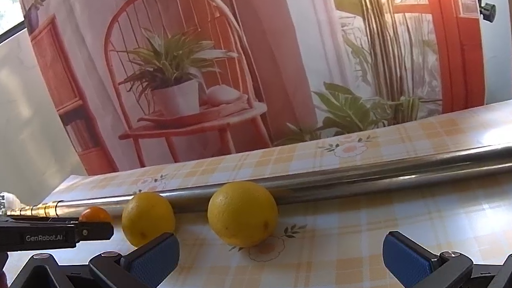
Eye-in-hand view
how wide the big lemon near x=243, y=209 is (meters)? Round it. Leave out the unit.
0.06
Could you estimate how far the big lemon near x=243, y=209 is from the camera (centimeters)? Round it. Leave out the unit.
24
